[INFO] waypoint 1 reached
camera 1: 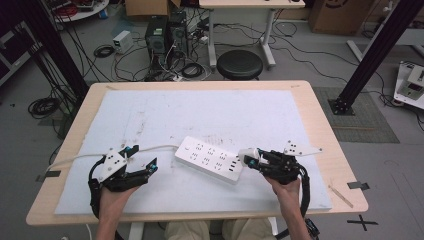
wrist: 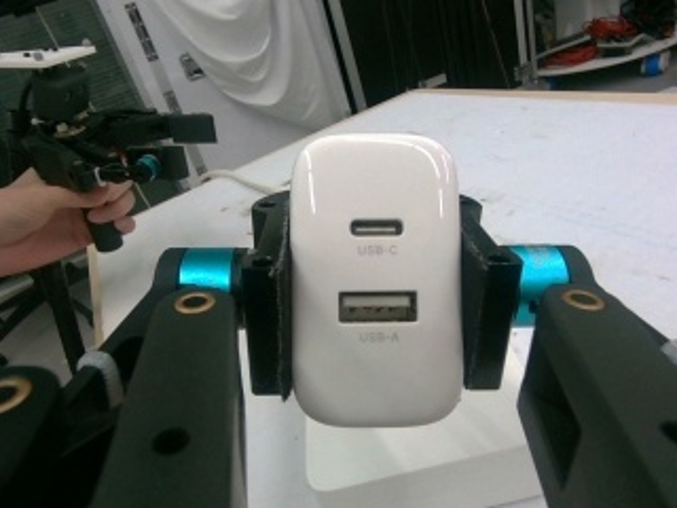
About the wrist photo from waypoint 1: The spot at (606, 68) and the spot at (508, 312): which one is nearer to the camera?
The spot at (508, 312).
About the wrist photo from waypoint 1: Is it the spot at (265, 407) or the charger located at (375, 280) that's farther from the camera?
The spot at (265, 407).
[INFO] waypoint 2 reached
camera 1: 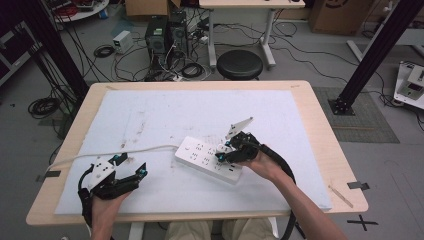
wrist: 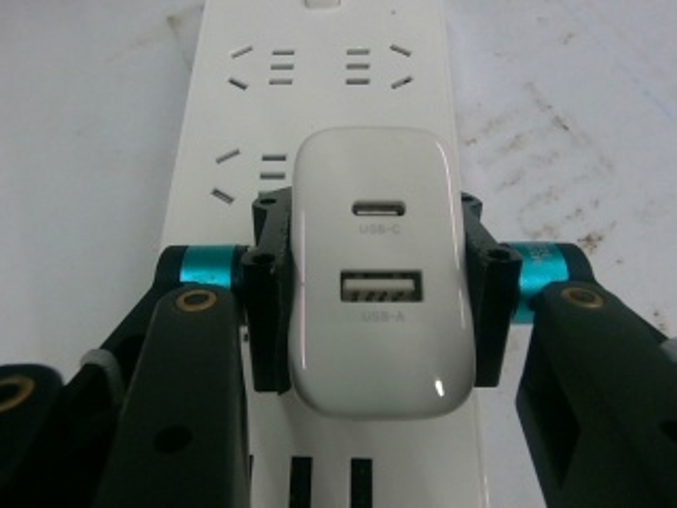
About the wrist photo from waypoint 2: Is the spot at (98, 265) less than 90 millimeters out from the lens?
No.
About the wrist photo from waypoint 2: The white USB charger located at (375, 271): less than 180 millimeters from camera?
Yes.
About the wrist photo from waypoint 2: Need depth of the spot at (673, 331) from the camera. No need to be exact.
About 147 millimeters.
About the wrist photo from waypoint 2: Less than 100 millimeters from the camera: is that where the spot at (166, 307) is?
Yes.
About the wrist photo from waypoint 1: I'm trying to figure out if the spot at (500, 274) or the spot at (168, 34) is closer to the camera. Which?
The spot at (500, 274).
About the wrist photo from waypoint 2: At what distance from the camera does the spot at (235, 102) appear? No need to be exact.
About 147 millimeters.
